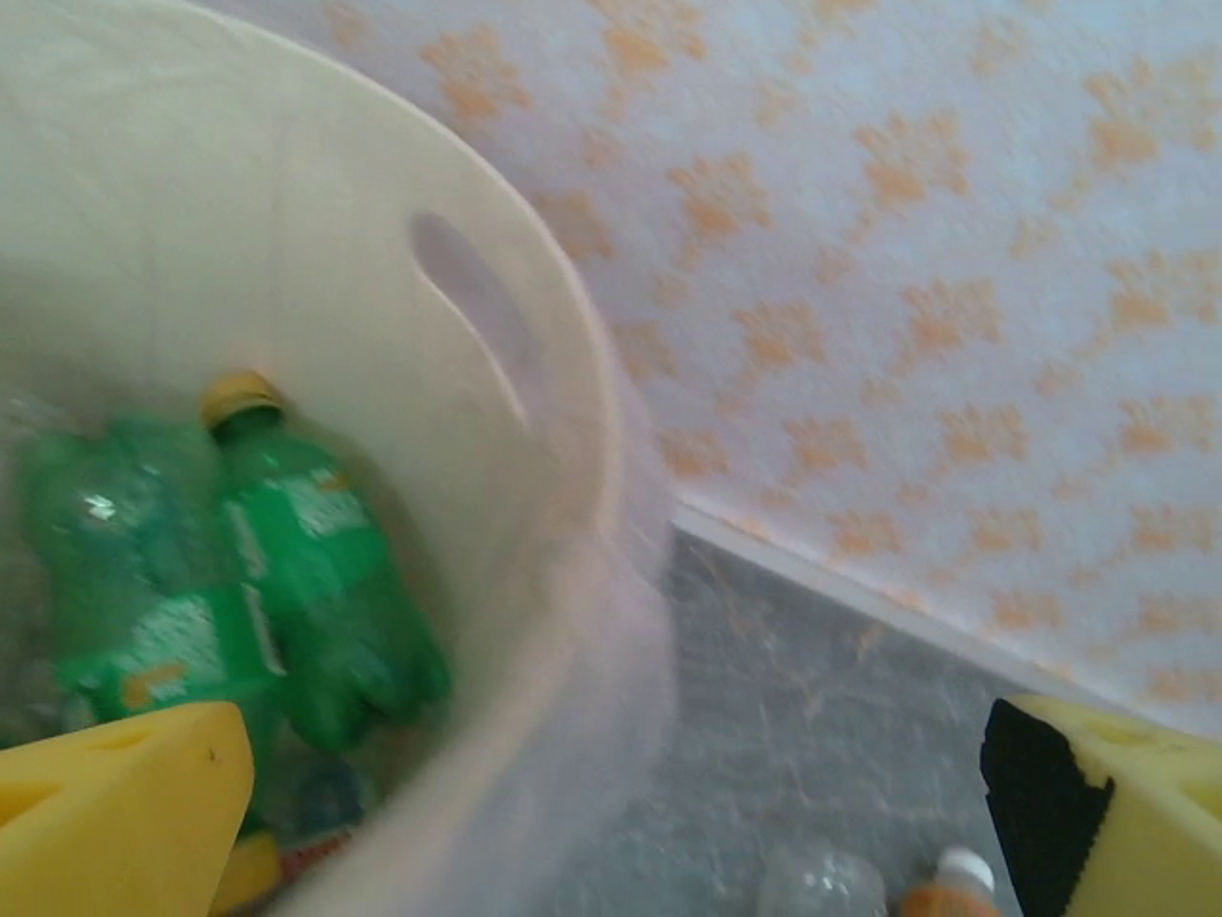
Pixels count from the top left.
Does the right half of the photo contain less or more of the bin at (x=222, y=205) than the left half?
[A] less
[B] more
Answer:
A
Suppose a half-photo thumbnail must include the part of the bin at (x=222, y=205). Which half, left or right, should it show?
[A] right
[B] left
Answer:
B
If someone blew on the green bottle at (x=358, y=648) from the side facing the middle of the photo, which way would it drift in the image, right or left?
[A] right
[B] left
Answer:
B
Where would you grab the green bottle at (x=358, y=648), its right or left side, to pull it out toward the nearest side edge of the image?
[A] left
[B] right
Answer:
A
